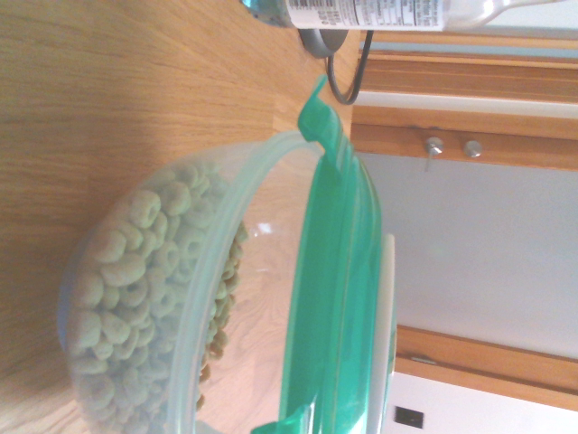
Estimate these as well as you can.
The wooden counter at x=117, y=80 appears at a camera distance of 0.23m.
Measured point to point, the wooden counter at x=117, y=80 and the surface at x=418, y=197 are 1.74m apart.
A string stretched from the surface at x=544, y=298 to the surface at x=405, y=99 would measure 0.78m.
The surface at x=461, y=155 lies at a distance from the surface at x=119, y=75 of about 1.73m.
